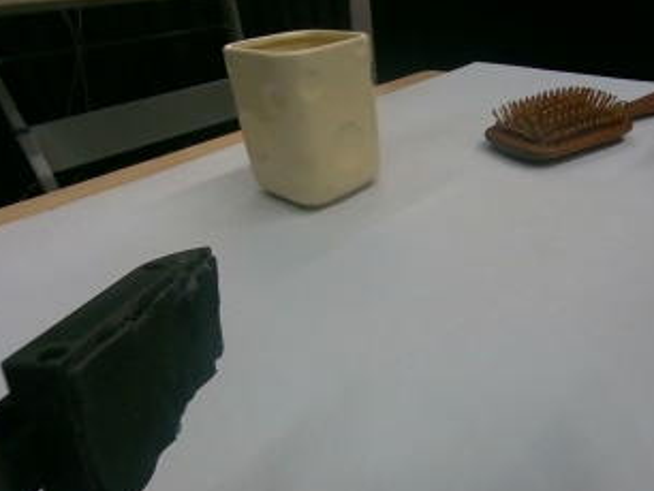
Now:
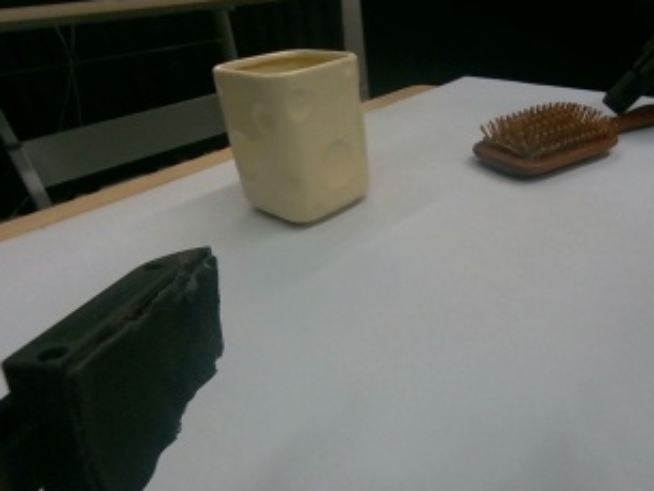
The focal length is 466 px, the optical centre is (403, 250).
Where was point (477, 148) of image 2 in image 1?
[489, 133]
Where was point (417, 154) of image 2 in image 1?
[428, 139]
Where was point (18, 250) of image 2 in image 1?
[27, 231]
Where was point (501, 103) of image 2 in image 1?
[513, 88]
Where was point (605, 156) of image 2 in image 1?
[620, 142]
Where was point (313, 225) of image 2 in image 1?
[323, 208]
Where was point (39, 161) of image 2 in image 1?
[47, 145]
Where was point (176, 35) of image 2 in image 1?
[183, 19]
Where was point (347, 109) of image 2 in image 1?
[358, 90]
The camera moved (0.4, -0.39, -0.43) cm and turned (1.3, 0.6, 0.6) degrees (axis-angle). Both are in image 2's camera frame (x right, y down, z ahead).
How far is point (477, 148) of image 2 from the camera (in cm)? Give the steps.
Match in image 1: (489, 133)
Lens distortion: small
With the camera's turn undone = (489, 133) rotated by (-1.3, -0.6, -0.6) degrees = (482, 144)
Disparity in x = 482 − 477 = 5 px, too small to triangulate
Estimated depth ≈ 42.3 cm
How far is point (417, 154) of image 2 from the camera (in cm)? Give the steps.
Match in image 1: (428, 139)
Lens distortion: small
With the camera's turn undone = (428, 139) rotated by (-1.3, -0.6, -0.6) degrees = (422, 150)
Disparity in x = 422 − 417 = 5 px, too small to triangulate
Estimated depth ≈ 46.2 cm
